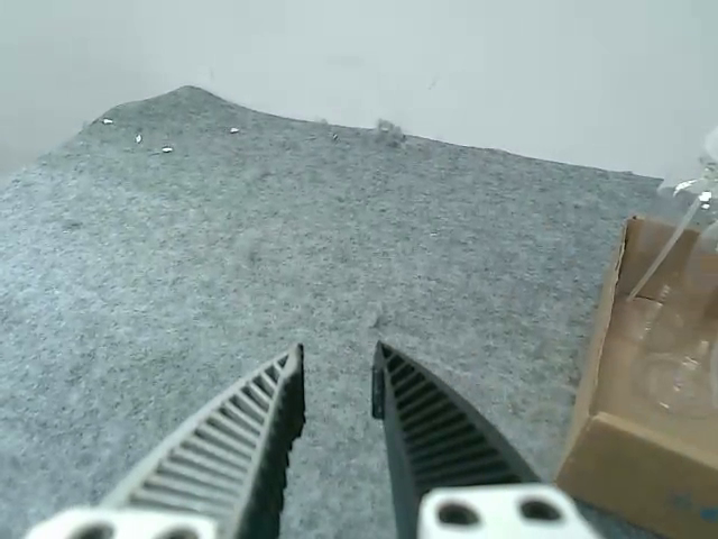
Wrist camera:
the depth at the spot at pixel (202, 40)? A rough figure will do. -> 0.56 m
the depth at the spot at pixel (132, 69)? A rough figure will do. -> 0.62 m
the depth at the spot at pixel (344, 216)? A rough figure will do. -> 0.38 m
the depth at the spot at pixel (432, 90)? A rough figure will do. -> 0.48 m
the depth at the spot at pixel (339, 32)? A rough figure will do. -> 0.49 m
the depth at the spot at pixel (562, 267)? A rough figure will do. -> 0.34 m
